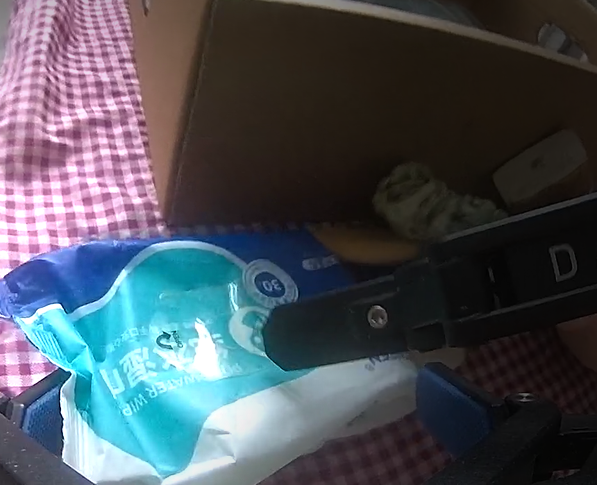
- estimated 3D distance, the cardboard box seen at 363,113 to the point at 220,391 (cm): 12.5
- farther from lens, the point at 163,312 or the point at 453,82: point at 453,82
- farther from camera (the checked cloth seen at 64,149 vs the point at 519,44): checked cloth seen at 64,149
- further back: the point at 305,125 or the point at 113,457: point at 305,125
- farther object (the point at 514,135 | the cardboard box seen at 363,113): point at 514,135
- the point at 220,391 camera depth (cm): 13.0
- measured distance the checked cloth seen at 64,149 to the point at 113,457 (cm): 16.9
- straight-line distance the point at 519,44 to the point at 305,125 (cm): 10.3
